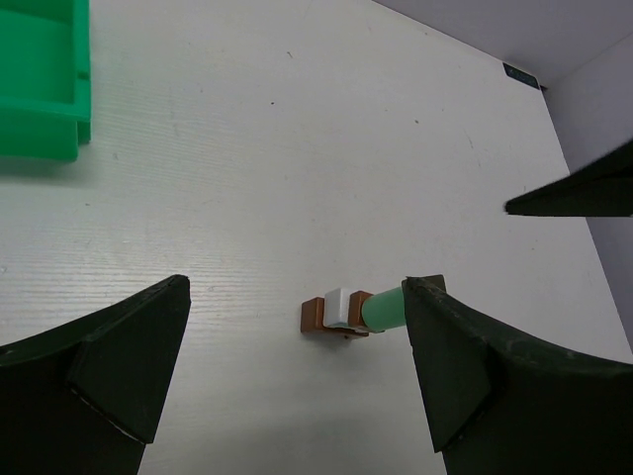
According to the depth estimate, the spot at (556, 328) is 55.9 cm from the camera.
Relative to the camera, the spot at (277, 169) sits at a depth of 42.1 cm.
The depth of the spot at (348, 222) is 44.3 cm.
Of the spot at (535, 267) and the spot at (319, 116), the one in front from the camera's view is the spot at (319, 116).
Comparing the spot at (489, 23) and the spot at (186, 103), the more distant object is the spot at (489, 23).
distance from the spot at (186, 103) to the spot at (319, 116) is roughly 16.1 cm
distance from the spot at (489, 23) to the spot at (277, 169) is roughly 53.5 cm
